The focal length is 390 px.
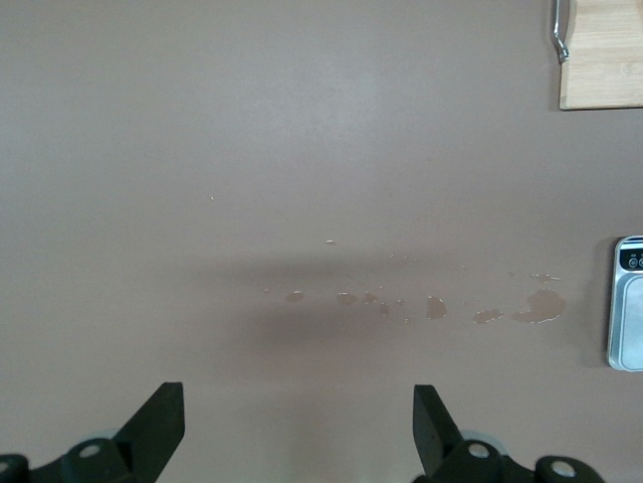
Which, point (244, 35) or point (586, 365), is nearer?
point (244, 35)

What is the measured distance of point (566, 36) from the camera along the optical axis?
506 millimetres

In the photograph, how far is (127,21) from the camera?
50.1 centimetres

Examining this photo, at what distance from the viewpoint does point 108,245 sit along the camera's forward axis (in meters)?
0.56

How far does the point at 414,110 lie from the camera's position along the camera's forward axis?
52.6 centimetres

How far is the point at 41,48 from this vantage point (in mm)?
506

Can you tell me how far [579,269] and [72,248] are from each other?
2.422ft

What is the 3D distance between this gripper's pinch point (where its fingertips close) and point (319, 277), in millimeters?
404

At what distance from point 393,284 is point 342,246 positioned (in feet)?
0.31

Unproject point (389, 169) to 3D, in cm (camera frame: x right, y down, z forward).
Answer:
(9.0, -10.6, 54.0)

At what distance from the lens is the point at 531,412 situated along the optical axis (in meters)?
0.61

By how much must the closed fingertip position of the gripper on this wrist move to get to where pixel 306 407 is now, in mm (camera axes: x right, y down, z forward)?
(-17, 188, 441)

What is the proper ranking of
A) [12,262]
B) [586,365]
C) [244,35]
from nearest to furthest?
1. [244,35]
2. [12,262]
3. [586,365]

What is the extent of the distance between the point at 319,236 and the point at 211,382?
0.922 ft

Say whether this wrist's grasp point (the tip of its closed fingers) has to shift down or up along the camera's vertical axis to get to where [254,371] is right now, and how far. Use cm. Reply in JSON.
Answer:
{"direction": "down", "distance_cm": 13.0}

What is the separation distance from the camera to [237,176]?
540 millimetres

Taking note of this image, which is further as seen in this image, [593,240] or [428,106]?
[593,240]

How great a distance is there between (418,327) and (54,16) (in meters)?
0.65

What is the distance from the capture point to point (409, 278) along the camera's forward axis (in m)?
0.57

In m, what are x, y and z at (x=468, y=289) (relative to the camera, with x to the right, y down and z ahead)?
(0.213, 0.064, 0.574)

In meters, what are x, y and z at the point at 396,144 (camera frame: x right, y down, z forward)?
(0.098, -0.139, 0.534)

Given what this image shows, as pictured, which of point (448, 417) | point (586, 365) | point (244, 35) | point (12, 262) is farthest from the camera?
point (586, 365)

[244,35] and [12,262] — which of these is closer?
[244,35]

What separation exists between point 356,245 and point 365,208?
0.05m

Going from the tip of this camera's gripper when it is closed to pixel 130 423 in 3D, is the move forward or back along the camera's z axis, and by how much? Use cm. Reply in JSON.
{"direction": "back", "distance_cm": 4.6}

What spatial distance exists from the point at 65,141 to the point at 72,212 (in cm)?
9.8

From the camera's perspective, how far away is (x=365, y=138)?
20.95 inches
